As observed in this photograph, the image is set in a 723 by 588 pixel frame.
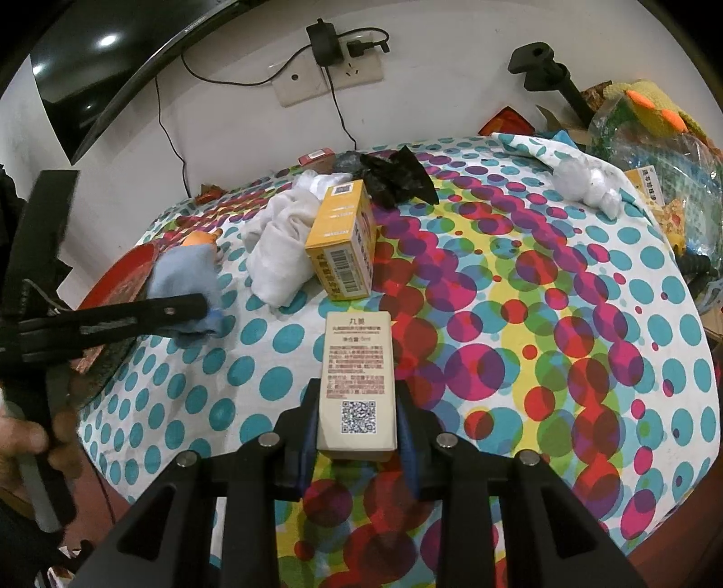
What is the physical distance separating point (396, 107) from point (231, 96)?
28.5 centimetres

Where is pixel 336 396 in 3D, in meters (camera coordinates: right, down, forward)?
(-0.008, 0.032, 0.104)

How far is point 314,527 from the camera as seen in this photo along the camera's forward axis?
10.7cm

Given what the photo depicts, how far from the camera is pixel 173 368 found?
0.684 ft

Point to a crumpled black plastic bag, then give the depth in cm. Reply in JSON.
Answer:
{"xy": [393, 176], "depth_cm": 24.3}

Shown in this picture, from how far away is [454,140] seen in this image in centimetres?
35.2

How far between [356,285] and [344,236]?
3.7cm

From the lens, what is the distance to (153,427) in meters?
0.17

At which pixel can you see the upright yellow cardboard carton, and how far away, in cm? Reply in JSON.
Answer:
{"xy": [345, 240], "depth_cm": 15.8}

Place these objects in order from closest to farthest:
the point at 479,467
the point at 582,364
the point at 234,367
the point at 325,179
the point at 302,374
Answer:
1. the point at 479,467
2. the point at 582,364
3. the point at 302,374
4. the point at 234,367
5. the point at 325,179

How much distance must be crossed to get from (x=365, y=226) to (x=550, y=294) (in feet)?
0.45

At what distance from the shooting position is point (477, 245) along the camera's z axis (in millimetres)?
197

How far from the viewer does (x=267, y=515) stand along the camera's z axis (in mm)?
47

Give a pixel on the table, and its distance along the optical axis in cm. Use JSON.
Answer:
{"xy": [565, 316], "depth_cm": 13.7}

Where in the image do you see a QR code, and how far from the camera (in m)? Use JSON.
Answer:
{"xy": [359, 418], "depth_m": 0.098}

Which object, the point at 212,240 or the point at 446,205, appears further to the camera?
the point at 212,240

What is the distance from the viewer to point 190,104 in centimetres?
33.7

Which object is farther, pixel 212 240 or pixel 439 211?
pixel 212 240

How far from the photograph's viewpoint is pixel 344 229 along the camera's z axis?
0.17 m

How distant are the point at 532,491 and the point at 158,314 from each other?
0.17m

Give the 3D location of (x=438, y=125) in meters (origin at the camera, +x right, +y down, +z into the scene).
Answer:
(0.130, -0.295, 0.353)
